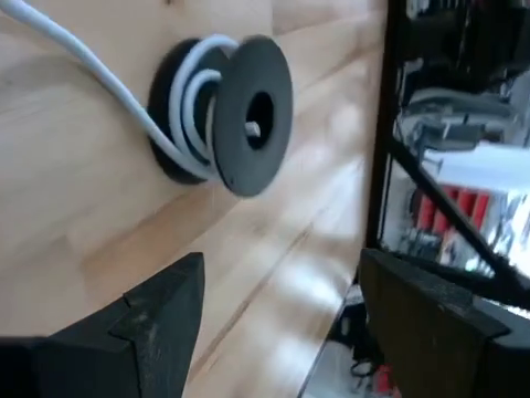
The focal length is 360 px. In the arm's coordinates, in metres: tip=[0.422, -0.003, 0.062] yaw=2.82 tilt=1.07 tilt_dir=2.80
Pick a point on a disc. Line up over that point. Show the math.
Disc: pixel (254, 94)
Where the gripper would land: (109, 218)
Error right in the image ~ 0.055 m
Error up in the image ~ 0.045 m
Image right, in the arm's axes = (cos(yaw), sin(yaw)) = (cos(2.82), sin(2.82)) = (-0.949, 0.316)
Image up, in the arm's axes = (-sin(yaw), cos(yaw)) = (-0.316, -0.949)
Move = error right * image right + error up * image up = 0.055 * (-0.949, 0.316) + 0.045 * (-0.316, -0.949) = (-0.066, -0.025) m
Goal = tip + move = (0.422, -0.003) + (-0.066, -0.025) = (0.356, -0.028) m
Length of the move = sqrt((-0.066)**2 + (-0.025)**2) = 0.071 m
Already lined up (within 0.02 m)? 0.071 >= 0.02, so no
